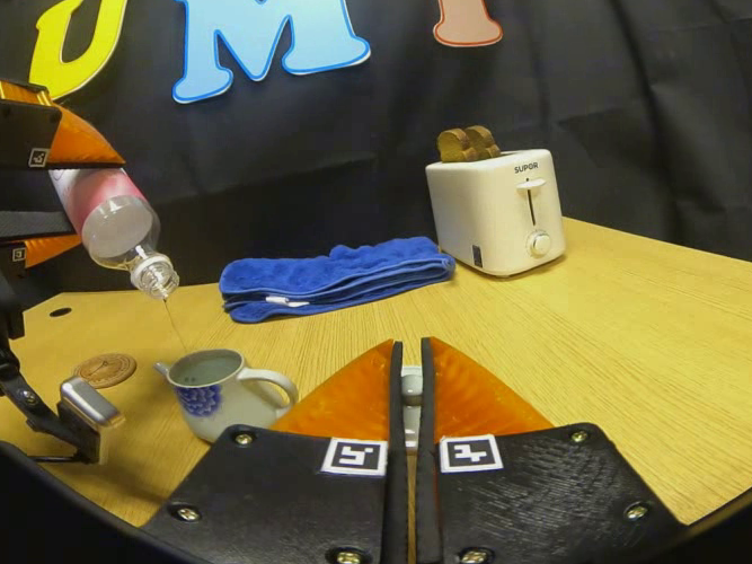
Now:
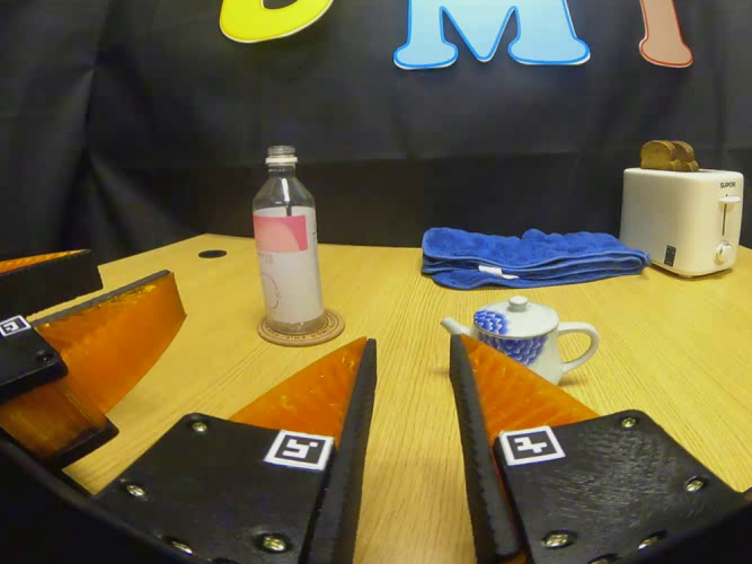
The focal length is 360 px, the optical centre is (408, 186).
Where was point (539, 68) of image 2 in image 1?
[317, 76]
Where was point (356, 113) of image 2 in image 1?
[148, 155]
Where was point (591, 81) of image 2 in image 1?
[378, 79]
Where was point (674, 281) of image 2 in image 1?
[488, 283]
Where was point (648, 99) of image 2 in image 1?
[449, 86]
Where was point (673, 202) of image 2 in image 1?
[468, 197]
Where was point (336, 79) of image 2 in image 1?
[127, 124]
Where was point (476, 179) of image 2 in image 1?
[270, 204]
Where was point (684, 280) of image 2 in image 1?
[500, 280]
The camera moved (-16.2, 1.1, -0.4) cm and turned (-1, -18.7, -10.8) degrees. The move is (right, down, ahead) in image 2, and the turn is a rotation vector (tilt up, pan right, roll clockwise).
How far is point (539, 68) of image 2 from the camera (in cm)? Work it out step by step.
Match in image 1: (317, 76)
Lens distortion: too large to triangulate
Estimated depth ≈ 60.8 cm
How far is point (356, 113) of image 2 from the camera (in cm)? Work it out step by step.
Match in image 1: (148, 155)
Lens distortion: too large to triangulate
Estimated depth ≈ 65.6 cm
